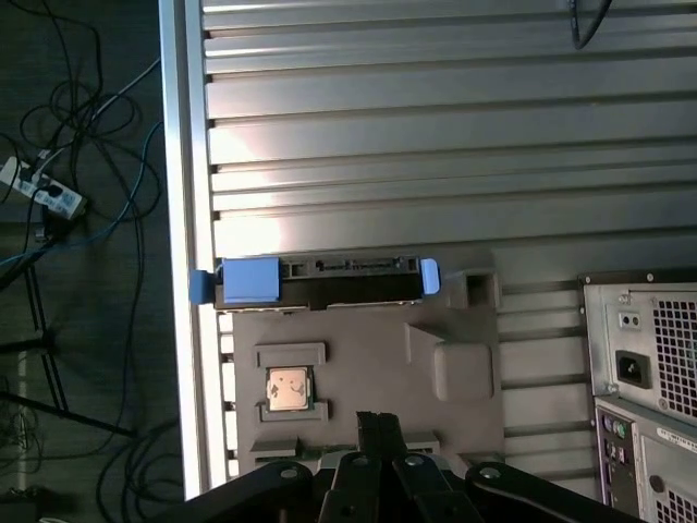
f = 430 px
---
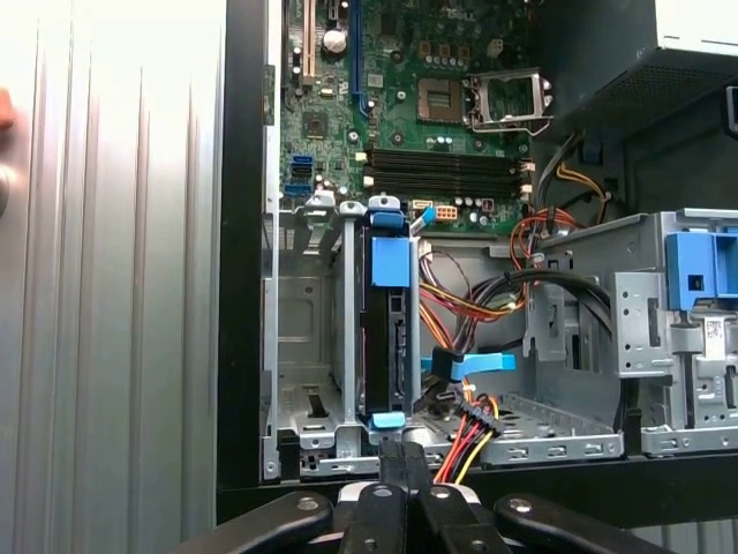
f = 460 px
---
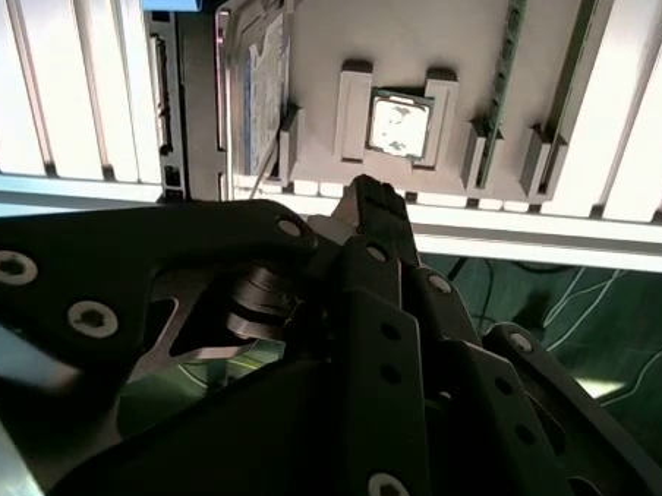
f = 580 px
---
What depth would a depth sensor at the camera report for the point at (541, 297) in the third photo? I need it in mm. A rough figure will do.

That's 1447 millimetres.

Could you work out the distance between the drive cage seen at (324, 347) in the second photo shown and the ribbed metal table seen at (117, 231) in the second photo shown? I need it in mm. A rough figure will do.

Somewhere around 195 millimetres.

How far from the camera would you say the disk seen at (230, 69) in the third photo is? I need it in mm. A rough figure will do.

Looks like 191 millimetres.

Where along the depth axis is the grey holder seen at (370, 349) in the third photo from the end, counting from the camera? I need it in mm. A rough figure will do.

Somewhere near 353 millimetres.

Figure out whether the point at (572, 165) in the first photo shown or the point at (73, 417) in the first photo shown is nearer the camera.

That would be the point at (572, 165) in the first photo shown.

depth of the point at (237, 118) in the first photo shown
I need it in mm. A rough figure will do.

The point at (237, 118) in the first photo shown sits about 369 millimetres away.

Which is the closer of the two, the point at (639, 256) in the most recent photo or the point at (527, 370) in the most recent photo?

The closer one is the point at (527, 370) in the most recent photo.

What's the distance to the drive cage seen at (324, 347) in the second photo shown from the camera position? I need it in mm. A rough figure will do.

390 millimetres.

